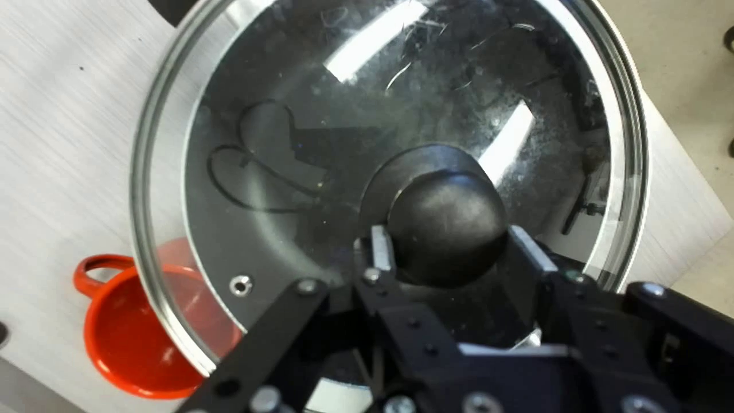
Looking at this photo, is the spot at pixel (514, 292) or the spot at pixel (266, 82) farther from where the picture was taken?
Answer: The spot at pixel (266, 82) is farther.
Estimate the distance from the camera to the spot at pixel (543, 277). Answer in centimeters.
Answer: Approximately 13.1 centimetres.
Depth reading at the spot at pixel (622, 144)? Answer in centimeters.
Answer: The depth is 21.4 centimetres.
